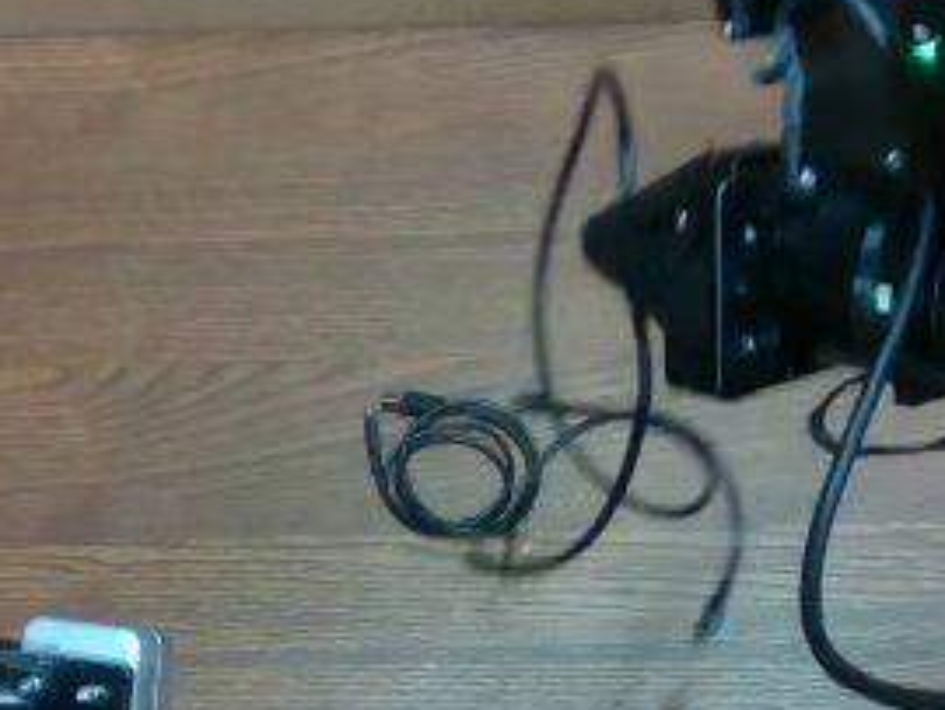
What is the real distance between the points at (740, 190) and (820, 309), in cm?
4.2
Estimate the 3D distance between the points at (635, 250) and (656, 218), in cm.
3.3
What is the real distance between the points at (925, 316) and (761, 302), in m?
0.054
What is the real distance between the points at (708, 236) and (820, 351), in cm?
5.2
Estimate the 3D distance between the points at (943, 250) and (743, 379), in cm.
7.3
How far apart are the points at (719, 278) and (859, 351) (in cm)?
4.7
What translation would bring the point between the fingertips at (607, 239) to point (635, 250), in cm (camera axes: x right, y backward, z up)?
0.9, 0.7, -0.5
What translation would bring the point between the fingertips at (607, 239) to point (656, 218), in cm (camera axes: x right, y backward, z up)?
1.4, 4.0, -0.2
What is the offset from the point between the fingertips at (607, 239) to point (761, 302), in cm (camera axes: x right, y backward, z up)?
4.2, 8.7, -3.7
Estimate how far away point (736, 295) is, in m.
0.468
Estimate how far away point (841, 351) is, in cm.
47.3
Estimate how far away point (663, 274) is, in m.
0.544
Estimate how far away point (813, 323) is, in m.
0.470
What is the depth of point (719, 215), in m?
0.455
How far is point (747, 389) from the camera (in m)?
0.481
